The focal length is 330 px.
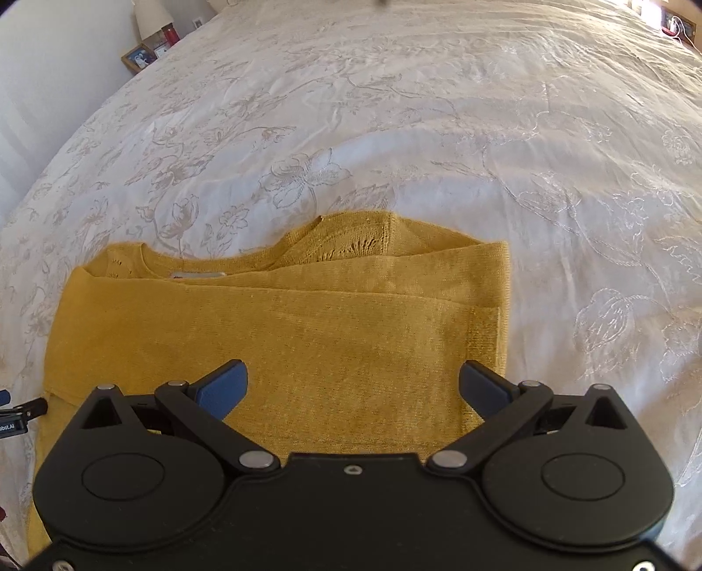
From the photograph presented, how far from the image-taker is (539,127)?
9.51 inches

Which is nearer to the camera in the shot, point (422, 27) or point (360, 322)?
point (360, 322)

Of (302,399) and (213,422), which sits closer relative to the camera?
(213,422)

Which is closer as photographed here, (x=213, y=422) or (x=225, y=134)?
(x=213, y=422)

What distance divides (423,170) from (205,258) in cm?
19.0

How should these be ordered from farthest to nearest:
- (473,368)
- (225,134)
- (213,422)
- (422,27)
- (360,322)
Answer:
(422,27), (225,134), (360,322), (473,368), (213,422)

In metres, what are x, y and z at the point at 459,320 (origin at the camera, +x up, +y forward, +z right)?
(-0.016, 0.167, 0.055)

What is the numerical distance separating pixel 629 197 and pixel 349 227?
226 millimetres

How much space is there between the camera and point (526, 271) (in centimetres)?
18.4

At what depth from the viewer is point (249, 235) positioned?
25.0cm

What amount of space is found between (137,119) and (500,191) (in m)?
0.702

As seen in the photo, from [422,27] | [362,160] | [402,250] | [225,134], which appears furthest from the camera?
[422,27]

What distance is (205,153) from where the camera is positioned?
328 mm

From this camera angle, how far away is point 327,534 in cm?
4.0

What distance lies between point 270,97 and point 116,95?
74.3 cm

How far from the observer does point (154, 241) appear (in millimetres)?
278

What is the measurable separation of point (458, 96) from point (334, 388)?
0.306 meters

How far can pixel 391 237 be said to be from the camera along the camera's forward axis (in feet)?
0.679

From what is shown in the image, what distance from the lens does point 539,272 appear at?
0.597ft

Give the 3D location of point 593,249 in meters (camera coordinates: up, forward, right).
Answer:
(0.028, 0.177, 0.161)

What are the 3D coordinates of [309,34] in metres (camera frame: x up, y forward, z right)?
(0.548, 0.533, -0.098)

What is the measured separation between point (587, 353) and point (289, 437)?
17.3cm

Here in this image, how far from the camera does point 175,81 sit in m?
0.579
